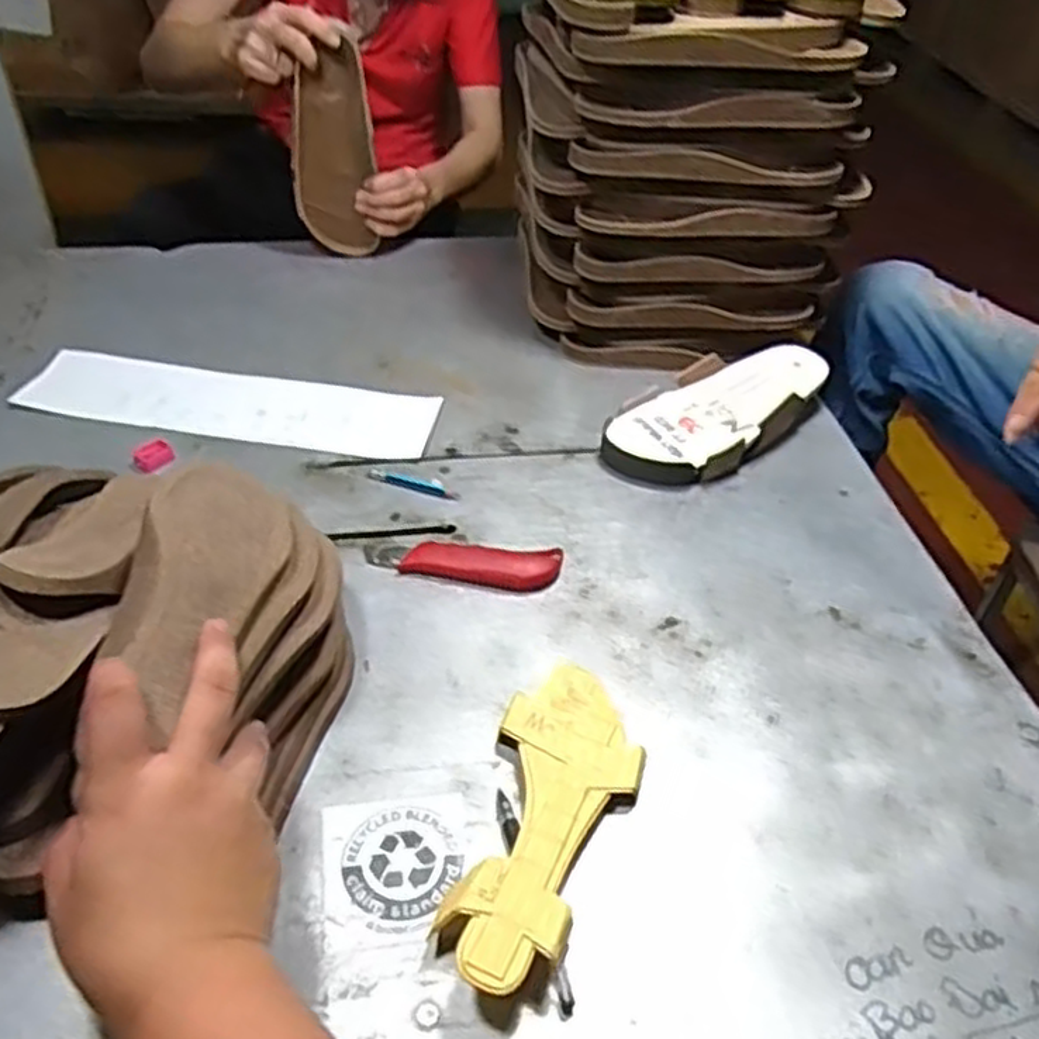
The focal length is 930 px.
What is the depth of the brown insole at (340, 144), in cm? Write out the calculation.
Opposite edges: (343, 31), (356, 257)
True size ≈ 25.7 cm
Apparent size = sqrt((356 - 343)^2 + (257 - 31)^2) = 226 px
Depth = focal length * true size / apparent size = 930 * 25.7 / 226 = 105.8 cm
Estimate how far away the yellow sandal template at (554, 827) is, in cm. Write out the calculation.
Opposite edges: (596, 678), (487, 996)
True size ≈ 20.3 cm
Apparent size = sqrt((596 - 487)^2 + (996 - 678)^2) = 336 px
Depth = focal length * true size / apparent size = 930 * 20.3 / 336 = 56.2 cm
